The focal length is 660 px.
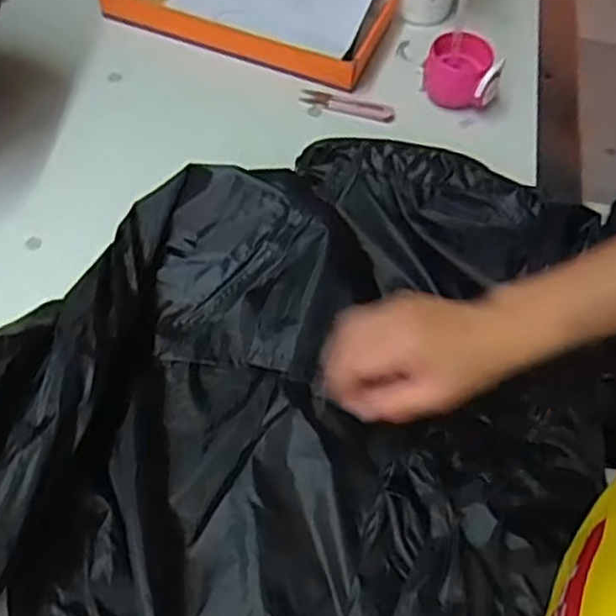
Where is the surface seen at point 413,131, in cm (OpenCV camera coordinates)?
(11.0, -18.2, 75.1)

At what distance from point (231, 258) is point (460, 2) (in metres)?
0.502

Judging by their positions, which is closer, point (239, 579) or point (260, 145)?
point (239, 579)

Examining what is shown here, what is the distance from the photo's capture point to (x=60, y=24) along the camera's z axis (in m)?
0.779

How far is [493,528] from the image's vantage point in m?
0.475

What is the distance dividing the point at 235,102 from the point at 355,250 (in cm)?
24.8

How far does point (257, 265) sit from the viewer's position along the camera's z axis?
0.580m

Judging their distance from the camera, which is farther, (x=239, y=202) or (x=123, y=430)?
(x=239, y=202)

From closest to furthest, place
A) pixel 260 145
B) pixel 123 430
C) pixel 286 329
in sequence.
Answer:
pixel 123 430
pixel 286 329
pixel 260 145

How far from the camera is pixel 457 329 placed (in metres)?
0.430

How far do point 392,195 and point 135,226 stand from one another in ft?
0.764

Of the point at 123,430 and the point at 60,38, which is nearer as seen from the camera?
the point at 123,430

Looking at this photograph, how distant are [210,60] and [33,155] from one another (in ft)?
0.743

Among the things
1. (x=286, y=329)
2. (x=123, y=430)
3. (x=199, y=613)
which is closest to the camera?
(x=199, y=613)

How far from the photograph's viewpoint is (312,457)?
19.11 inches

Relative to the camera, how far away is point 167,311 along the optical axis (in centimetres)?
57.3

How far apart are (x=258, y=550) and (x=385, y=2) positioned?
2.159 feet

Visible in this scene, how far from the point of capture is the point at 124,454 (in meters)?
0.472

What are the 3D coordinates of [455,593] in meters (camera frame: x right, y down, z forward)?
(0.097, 0.189, 0.420)

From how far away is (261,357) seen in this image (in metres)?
0.544

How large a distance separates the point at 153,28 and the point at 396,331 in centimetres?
54.8

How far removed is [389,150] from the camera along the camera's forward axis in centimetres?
64.5

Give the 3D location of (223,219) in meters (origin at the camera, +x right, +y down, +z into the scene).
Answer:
(-0.073, -0.071, 0.578)
